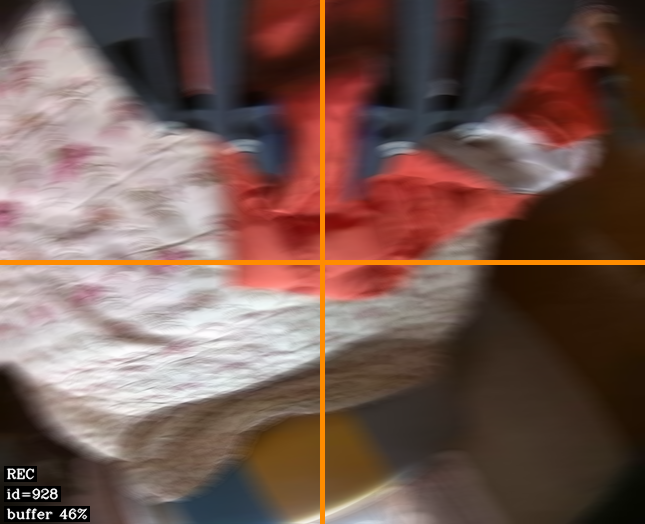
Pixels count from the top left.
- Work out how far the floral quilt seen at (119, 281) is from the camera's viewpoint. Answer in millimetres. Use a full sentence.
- The distance between the lens and the floral quilt seen at (119, 281) is 177 mm.
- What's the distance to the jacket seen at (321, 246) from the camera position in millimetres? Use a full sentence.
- Measured from the camera, the jacket seen at (321, 246) is 189 mm away.
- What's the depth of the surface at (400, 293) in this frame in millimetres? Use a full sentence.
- In camera coordinates, the surface at (400, 293) has a depth of 528 mm.
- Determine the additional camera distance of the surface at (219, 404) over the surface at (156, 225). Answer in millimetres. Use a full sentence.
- From the viewpoint, the surface at (219, 404) is farther than the surface at (156, 225) by approximately 462 mm.
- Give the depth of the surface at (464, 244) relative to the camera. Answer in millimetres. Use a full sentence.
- The surface at (464, 244) sits 520 mm from the camera.
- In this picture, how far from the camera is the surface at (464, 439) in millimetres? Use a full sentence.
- Looking through the camera, the surface at (464, 439) is about 778 mm away.
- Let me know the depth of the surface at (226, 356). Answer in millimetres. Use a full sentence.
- The picture puts the surface at (226, 356) at a depth of 390 mm.
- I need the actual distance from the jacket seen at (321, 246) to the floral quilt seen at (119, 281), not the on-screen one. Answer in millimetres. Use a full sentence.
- distance from the jacket seen at (321, 246) to the floral quilt seen at (119, 281) is roughly 197 mm
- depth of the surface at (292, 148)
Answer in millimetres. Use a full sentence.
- From the viewpoint of this photo, the surface at (292, 148) is 99 mm away.
